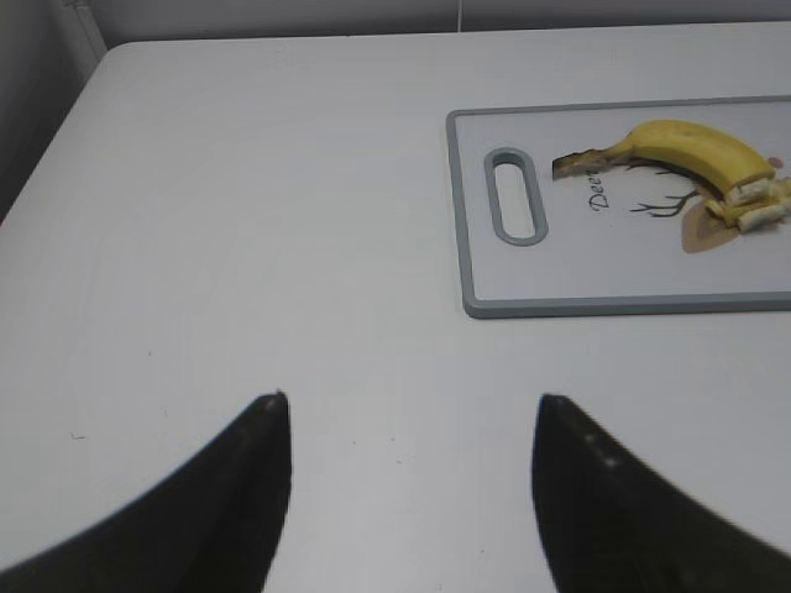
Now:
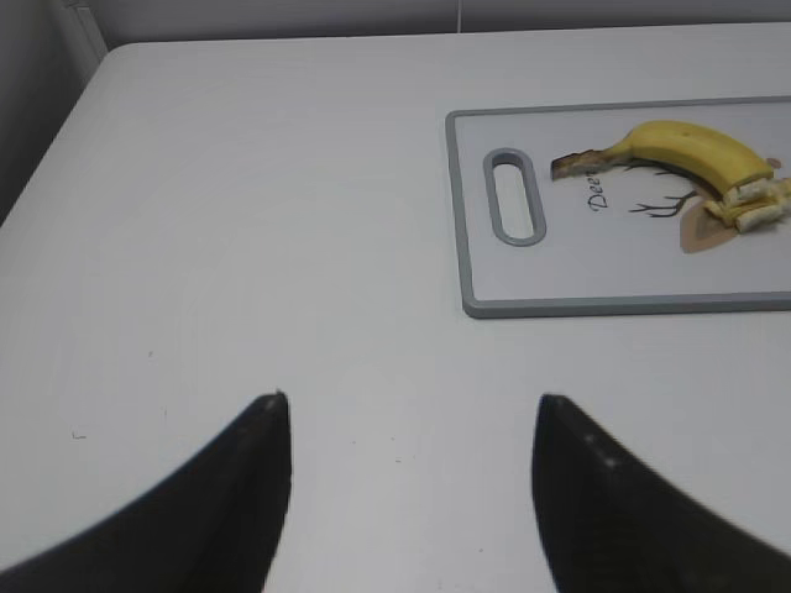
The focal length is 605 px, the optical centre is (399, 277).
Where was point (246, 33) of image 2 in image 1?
[246, 33]
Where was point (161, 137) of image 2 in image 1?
[161, 137]
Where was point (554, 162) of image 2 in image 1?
[554, 162]
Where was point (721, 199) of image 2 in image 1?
[722, 199]
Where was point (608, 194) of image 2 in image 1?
[609, 194]
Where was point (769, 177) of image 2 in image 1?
[770, 176]
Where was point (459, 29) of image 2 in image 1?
[459, 28]
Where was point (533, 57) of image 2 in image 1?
[533, 56]
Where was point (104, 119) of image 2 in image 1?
[104, 118]
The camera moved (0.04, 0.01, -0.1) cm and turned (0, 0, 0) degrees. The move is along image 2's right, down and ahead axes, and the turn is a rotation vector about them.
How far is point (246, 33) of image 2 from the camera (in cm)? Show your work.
Same point in image 1: (246, 33)
Lens distortion: small
Corrected for the turn = (246, 33) rotated by (0, 0, 0) degrees = (246, 33)
Shift in x = 246 - 246 = 0 px, too small to triangulate
Depth by eye ~ 69.0 cm
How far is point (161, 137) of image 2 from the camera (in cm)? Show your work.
Same point in image 1: (161, 137)
Lens distortion: small
Corrected for the turn = (161, 137) rotated by (0, 0, 0) degrees = (161, 137)
Shift in x = 161 - 161 = 0 px, too small to triangulate
Depth by eye ~ 55.8 cm
